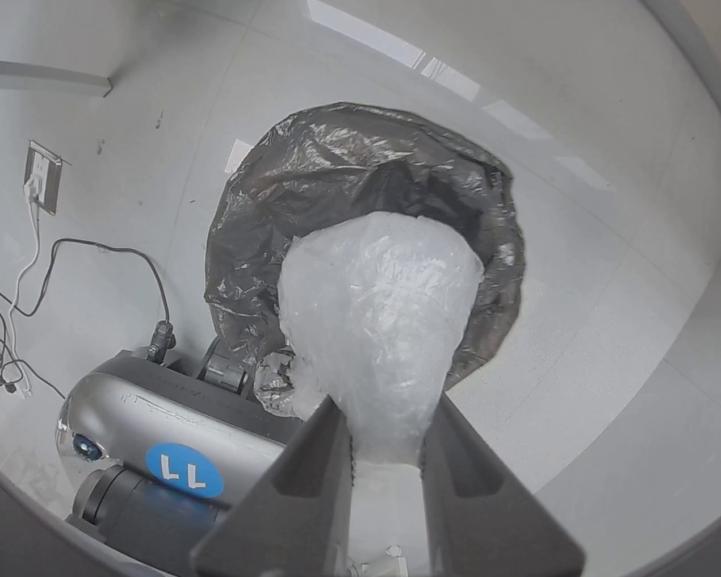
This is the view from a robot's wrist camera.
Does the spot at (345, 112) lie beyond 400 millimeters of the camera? No
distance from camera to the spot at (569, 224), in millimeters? Somewhere near 441 millimeters.
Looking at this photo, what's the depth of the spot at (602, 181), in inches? I'd estimate 15.9 inches.
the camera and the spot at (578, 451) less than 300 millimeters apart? No
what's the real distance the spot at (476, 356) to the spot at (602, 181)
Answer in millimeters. Looks like 449 millimeters.
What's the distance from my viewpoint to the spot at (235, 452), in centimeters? Its depth is about 31.4 centimeters.
